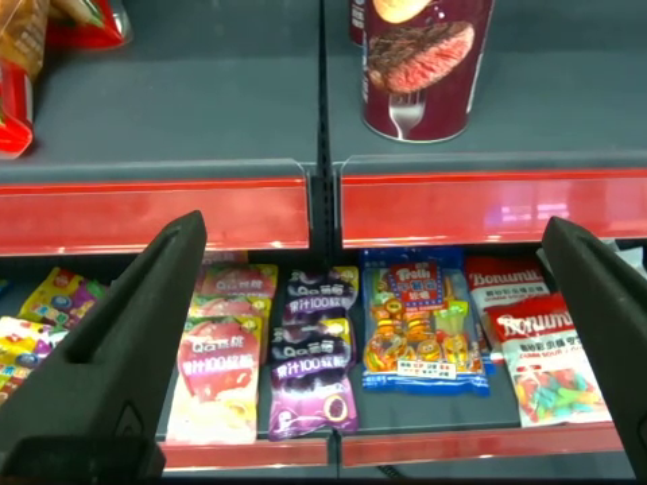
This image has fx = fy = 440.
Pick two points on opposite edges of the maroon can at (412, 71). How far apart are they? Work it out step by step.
Physical size ≈ 5.9 cm
Edge pixels: (364, 71), (477, 71)
Size in the image = 477 − 364 = 113 px
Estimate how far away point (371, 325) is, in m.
0.589
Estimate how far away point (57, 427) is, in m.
0.066
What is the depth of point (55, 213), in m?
0.230
